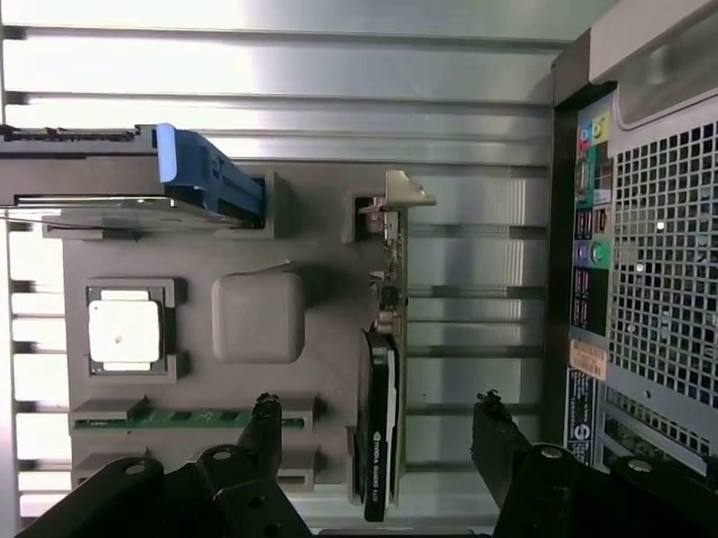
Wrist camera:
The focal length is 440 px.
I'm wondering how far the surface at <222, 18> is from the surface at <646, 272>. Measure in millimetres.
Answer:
284 millimetres.
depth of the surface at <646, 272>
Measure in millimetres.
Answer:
207 millimetres.
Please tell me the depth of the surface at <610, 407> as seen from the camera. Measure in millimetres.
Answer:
263 millimetres.
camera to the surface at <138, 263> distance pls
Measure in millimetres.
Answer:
277 millimetres.
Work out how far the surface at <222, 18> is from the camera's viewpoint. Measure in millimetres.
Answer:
277 millimetres.
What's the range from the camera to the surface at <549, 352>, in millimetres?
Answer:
279 millimetres.
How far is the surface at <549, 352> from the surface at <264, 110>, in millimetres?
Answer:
238 millimetres.
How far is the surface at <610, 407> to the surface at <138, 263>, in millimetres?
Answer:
304 millimetres.
